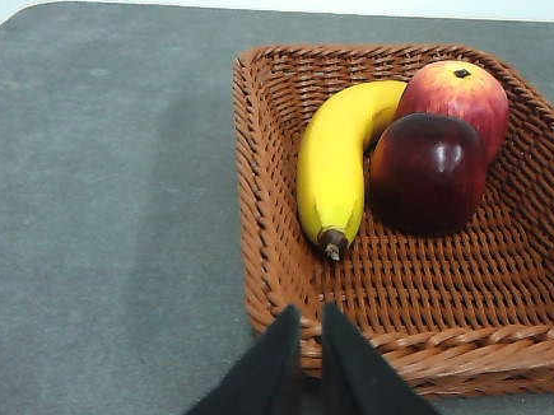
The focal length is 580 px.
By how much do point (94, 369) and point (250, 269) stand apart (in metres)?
0.087

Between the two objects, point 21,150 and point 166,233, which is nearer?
point 166,233

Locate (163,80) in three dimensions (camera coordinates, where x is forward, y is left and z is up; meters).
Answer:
(0.509, 0.099, 0.111)

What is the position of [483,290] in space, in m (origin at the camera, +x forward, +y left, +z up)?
(0.285, -0.103, -0.042)

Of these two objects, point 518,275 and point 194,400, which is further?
point 518,275

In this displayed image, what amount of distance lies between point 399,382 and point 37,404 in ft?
0.649

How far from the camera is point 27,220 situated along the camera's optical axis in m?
0.341

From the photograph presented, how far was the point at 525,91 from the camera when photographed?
361 millimetres

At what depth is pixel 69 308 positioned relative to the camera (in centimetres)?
28.5

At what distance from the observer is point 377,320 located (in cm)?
27.1

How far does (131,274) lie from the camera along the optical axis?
306 mm

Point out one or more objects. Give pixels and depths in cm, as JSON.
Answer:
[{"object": "dark round fruit", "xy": [428, 173], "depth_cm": 29.1}, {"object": "peach-like fruit", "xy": [455, 97], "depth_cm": 32.9}, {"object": "banana", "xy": [336, 163], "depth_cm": 31.1}]

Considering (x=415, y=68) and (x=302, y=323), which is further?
(x=415, y=68)

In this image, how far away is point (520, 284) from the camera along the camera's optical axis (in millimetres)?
289

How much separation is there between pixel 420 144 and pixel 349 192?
0.147ft

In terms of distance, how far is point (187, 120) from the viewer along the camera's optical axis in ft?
1.478

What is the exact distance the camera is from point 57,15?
64.5 cm

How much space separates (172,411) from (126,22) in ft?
1.655
